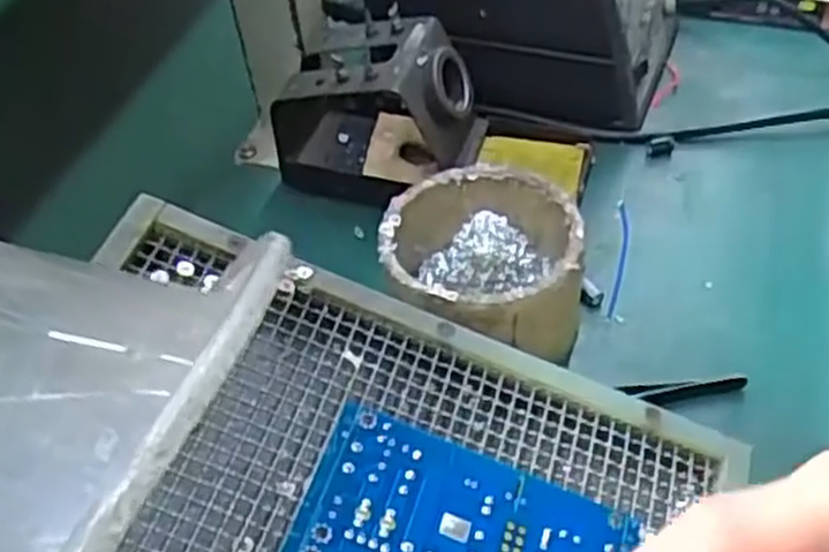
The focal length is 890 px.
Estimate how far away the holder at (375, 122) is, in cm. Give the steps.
Endpoints: (270, 121), (478, 121)
Real span ≈ 11.2 cm
Apparent span = 478 - 270 = 208 px
Distance = focal length * real span / apparent span = 890 * 11.2 / 208 = 47.9 cm
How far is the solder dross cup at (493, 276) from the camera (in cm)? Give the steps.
Endpoints: (378, 260), (583, 260)
Real span ≈ 9.3 cm
Apparent span = 583 - 378 = 205 px
Distance = focal length * real span / apparent span = 890 * 9.3 / 205 = 40.4 cm
